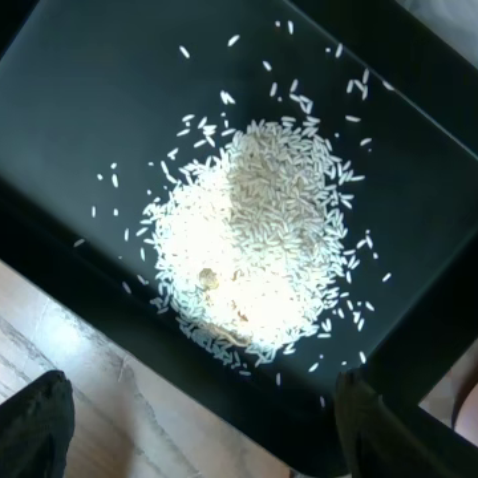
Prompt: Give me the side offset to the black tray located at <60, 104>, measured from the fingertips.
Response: It's 2.8 inches to the left.

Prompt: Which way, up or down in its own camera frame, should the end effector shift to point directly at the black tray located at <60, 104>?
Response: Move the hand up.

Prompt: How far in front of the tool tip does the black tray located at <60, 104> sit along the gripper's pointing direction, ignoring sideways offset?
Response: About 6.1 inches, forward only.

